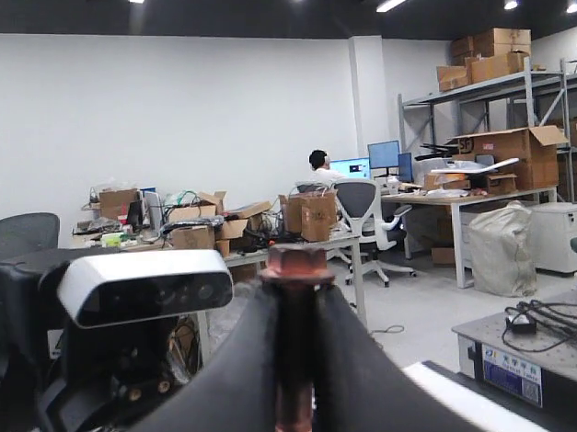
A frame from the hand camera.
what is distance between pixel <128, 157> and the copper bolt at <294, 365> -> About 4.14m
Depth to the copper bolt at <294, 365>, please. -> About 0.11m
Which is further into the scene, pixel <237, 159> or pixel <12, 126>? -> Pixel <237, 159>
i need the depth for pixel <128, 157> -> About 3.96m
How far away from the viewer does pixel <416, 109> sit? -> About 5.32m
